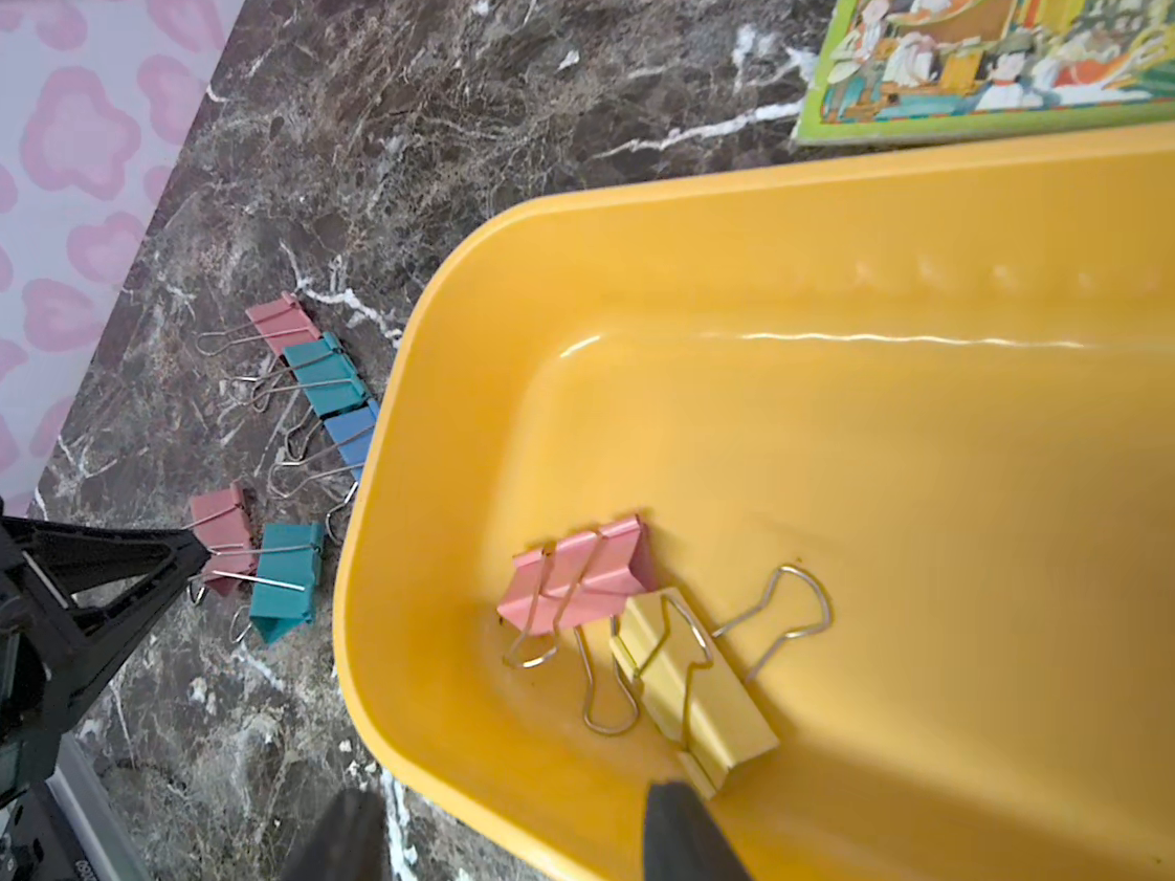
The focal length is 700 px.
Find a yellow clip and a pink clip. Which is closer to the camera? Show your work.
Yellow clip: at (693, 697), depth ≈ 19.5 cm
Pink clip: at (219, 522), depth ≈ 37.0 cm
Compare the depths: 19.5 < 37.0
Closer to the camera: yellow clip
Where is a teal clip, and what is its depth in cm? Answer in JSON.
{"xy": [289, 552], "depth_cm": 33.2}
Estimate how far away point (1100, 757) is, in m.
0.157
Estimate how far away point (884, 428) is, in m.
0.201
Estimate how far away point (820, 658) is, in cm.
19.5
